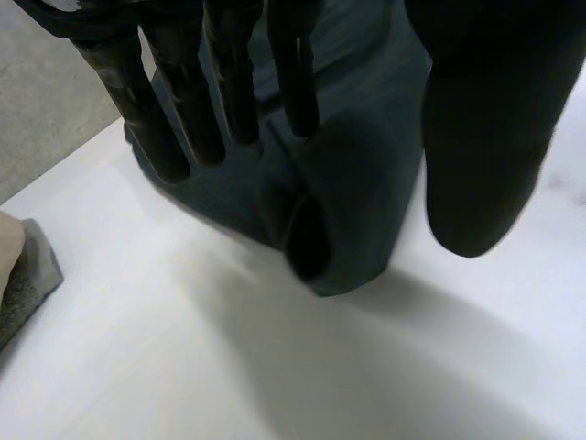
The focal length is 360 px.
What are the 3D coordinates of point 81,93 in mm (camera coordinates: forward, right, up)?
(592, -354, 216)

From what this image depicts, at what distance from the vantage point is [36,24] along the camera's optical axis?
531mm

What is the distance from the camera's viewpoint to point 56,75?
0.56 m

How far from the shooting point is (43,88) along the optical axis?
0.56 metres

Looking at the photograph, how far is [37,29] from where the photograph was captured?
535 millimetres

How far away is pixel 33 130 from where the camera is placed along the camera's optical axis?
0.57m

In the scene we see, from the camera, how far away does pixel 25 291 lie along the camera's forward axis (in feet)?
0.89

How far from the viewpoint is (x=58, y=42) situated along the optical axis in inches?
21.82

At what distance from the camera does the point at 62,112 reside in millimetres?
586

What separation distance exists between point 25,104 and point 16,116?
2.3 cm

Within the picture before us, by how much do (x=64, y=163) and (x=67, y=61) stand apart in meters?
0.16

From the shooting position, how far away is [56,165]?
58.1 centimetres

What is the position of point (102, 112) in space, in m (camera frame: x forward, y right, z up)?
(0.621, -0.334, 0.193)

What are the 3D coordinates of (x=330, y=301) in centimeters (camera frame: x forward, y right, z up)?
(18.8, 1.9, -4.1)
